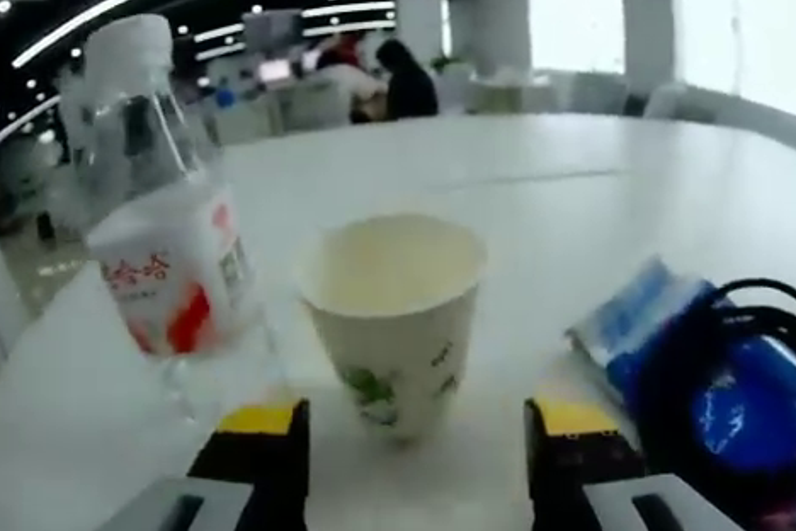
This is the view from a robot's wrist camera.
Is the bottle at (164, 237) to the left or right of the paper cup in the image? left
Does the bottle have to move farther from or closer to the camera to get to the paper cup? farther
Does the paper cup measure less than 3 centimeters in width? no
